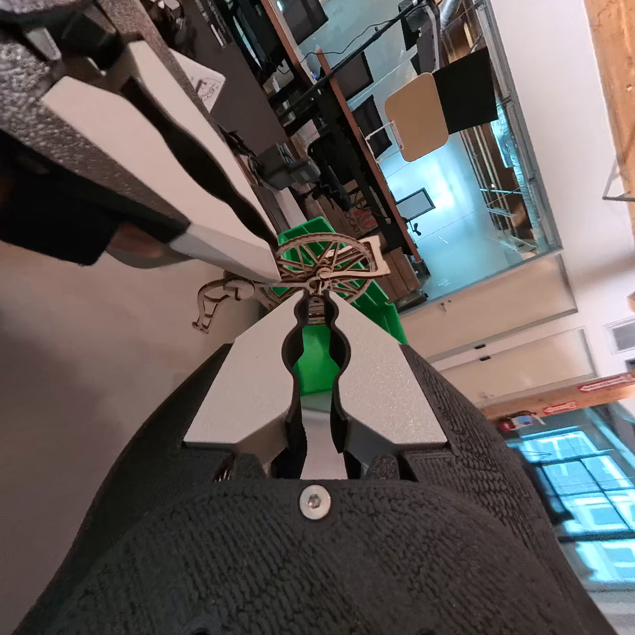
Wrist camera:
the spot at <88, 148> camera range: 2.6 in.
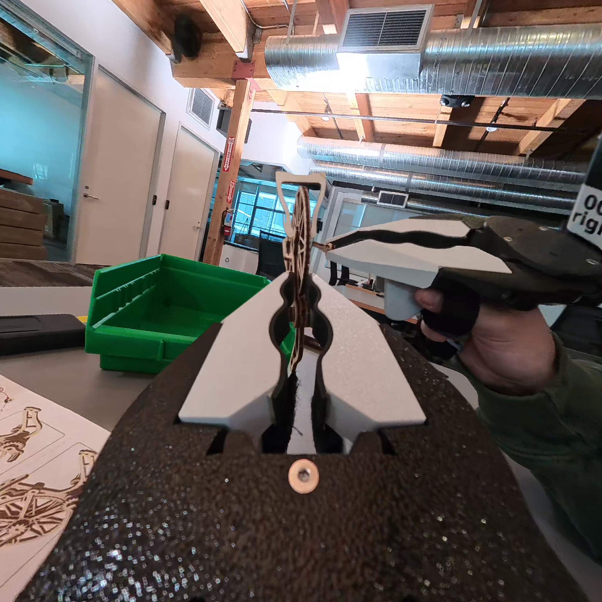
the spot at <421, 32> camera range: 76.1 in.
